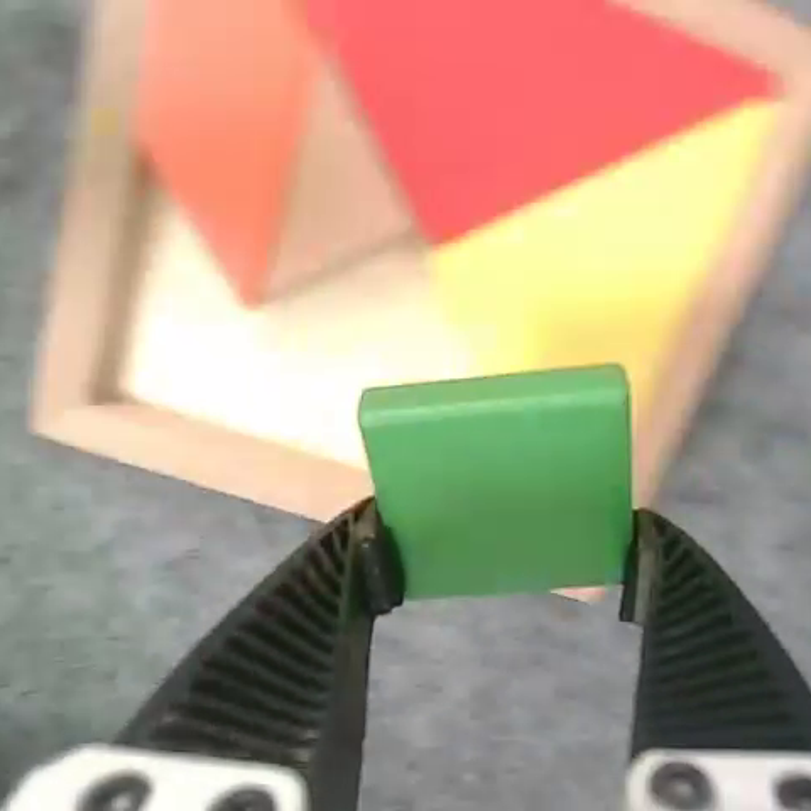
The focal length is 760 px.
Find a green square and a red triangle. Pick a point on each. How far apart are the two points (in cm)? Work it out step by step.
Green square: pixel (502, 473), depth ≈ 11.1 cm
Red triangle: pixel (494, 102), depth ≈ 13.0 cm
Offset in the image plane ≈ 6.2 cm
Depth offset = 13.0 − 11.1 = 1.9 cm
Total distance = √(offset in the image plane² + depth offset²) = √(6.2² + 1.9²) = 6.5 cm
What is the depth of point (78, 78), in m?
0.136
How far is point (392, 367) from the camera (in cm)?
15.3
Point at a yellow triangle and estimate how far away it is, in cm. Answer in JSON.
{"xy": [588, 274], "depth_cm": 14.1}
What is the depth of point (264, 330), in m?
0.150
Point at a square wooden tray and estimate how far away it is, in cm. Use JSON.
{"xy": [164, 379], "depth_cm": 15.2}
